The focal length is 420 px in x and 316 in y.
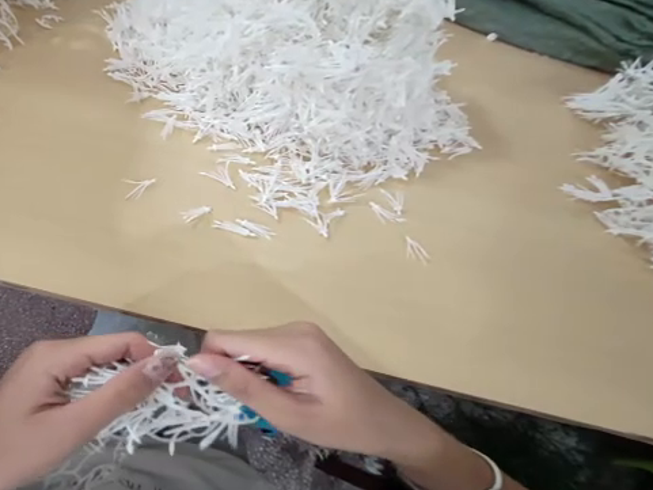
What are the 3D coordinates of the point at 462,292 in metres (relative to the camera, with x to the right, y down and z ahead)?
(0.090, 0.048, 0.393)

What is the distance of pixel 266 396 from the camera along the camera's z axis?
7.44 inches

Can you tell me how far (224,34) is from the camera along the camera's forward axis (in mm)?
331

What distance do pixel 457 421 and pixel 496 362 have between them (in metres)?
1.032

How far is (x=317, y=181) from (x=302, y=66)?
0.109 meters

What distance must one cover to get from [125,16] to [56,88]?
0.417 ft

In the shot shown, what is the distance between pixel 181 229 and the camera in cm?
29.8

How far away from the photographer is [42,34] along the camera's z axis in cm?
33.2

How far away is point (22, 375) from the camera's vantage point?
140mm

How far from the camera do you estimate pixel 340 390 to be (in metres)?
0.202

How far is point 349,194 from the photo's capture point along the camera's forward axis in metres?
0.388

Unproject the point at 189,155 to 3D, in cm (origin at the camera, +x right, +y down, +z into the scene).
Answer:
(-10.2, -9.6, 33.6)

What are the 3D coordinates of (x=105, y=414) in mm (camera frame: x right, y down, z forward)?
(-79, 87, 144)

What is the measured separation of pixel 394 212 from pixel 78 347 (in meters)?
0.300

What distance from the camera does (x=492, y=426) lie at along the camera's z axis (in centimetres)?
135.5

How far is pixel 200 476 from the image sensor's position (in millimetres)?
343
